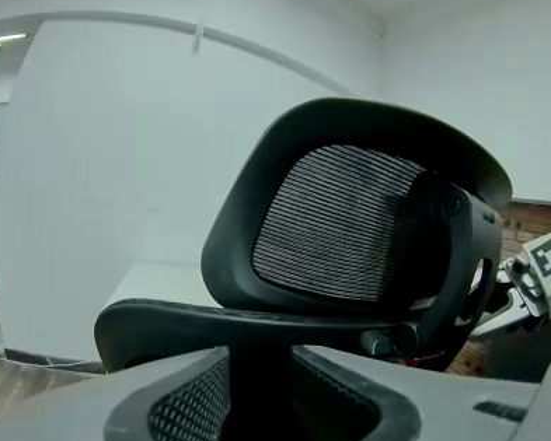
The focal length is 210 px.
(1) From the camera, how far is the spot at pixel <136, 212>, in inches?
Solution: Maybe 38.8 inches.
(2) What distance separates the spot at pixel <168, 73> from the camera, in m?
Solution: Around 0.992 metres.
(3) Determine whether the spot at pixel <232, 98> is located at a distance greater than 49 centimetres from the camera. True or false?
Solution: True
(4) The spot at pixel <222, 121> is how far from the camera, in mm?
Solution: Its depth is about 1145 millimetres.
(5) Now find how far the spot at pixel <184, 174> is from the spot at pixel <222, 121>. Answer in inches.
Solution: It's about 14.7 inches.
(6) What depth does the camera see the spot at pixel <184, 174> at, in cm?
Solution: Roughly 108.0 centimetres from the viewpoint.
